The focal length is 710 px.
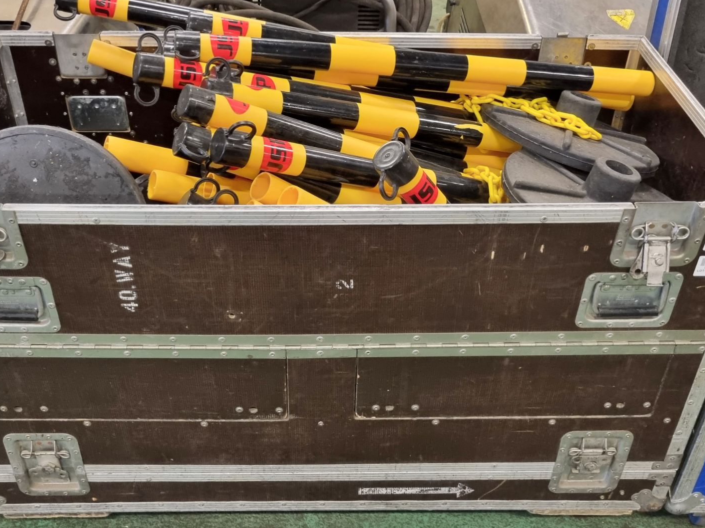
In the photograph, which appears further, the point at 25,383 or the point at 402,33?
the point at 402,33

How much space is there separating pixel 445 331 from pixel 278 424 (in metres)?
0.40

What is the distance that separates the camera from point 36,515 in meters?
1.51

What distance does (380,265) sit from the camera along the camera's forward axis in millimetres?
1224

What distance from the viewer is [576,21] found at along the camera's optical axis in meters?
2.00

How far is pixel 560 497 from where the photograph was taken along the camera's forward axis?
157cm

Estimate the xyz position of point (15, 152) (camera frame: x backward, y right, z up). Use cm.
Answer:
(-127, -62, 20)

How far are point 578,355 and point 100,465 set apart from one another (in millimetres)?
992

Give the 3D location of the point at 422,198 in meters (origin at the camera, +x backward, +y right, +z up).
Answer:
(-1.37, 0.13, 0.12)

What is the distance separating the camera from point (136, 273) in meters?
1.21

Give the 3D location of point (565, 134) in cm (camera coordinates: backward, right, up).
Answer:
(-155, 45, 28)

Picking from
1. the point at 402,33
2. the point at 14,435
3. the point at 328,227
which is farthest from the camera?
the point at 402,33

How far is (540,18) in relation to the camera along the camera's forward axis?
1.97 meters

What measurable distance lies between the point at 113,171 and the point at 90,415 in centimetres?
49

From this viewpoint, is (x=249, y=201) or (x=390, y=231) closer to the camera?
(x=390, y=231)

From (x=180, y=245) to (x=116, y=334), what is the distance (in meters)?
0.23

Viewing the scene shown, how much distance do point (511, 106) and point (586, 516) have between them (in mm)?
938

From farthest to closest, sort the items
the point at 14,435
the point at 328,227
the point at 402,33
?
1. the point at 402,33
2. the point at 14,435
3. the point at 328,227

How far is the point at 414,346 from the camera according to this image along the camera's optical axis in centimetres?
133

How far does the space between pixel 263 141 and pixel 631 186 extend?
0.69 metres

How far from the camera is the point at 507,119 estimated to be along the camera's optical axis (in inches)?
63.8

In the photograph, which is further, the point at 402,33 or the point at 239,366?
the point at 402,33

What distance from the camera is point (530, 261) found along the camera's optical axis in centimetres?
124
